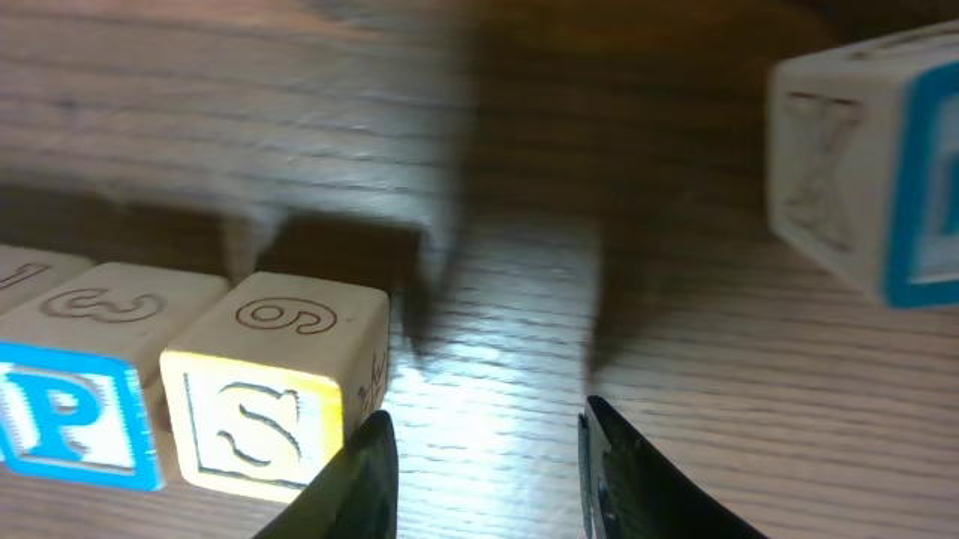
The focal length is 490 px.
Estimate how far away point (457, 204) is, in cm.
9.3
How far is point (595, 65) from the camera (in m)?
0.081
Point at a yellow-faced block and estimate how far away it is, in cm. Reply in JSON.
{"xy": [274, 367], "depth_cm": 7.7}
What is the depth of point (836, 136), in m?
0.064
